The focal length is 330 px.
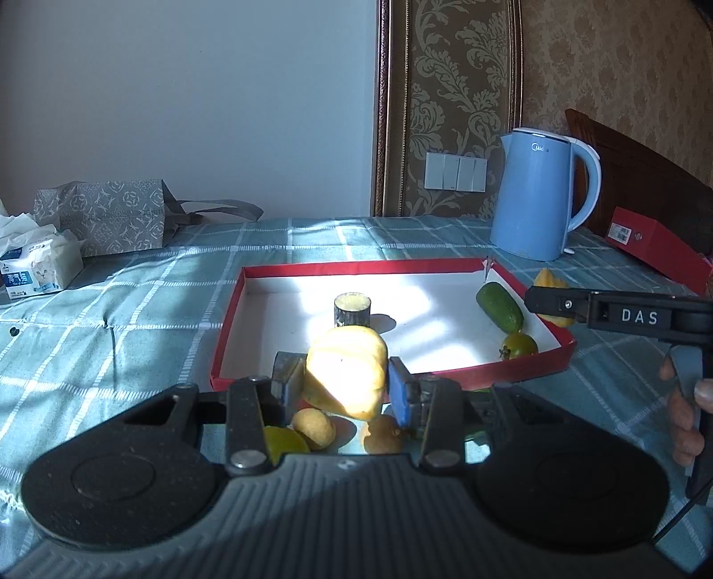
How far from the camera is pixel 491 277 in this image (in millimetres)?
404

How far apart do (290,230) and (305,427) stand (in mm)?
451

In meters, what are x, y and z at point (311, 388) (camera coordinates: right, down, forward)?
(-0.015, 0.044, 0.134)

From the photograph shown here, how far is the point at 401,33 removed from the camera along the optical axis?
58.1 cm

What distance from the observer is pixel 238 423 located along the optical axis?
0.237 ft

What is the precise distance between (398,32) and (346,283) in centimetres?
60.2

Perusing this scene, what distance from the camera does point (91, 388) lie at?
0.21 metres

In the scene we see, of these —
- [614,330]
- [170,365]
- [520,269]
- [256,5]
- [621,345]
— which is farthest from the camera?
[256,5]

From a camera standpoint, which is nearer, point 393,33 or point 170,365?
point 170,365

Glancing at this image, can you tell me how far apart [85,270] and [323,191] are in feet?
1.82

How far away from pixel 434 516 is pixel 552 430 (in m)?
0.04

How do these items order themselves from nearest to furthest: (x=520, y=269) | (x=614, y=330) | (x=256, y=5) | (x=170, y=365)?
(x=614, y=330) → (x=170, y=365) → (x=520, y=269) → (x=256, y=5)

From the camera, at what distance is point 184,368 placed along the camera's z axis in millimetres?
255

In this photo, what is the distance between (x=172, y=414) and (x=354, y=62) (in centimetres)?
80.3

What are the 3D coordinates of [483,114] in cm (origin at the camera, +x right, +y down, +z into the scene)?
(34.3, -42.0, 70.3)

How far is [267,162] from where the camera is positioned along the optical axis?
2.409 ft

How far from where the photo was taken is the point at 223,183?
0.74 meters

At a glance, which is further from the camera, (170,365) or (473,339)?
(473,339)

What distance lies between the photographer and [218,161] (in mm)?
715

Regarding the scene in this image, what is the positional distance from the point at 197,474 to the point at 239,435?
16mm

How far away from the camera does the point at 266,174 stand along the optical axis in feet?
2.44

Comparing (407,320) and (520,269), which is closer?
(407,320)

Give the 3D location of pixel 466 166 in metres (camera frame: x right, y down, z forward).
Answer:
(0.297, -0.288, 0.748)
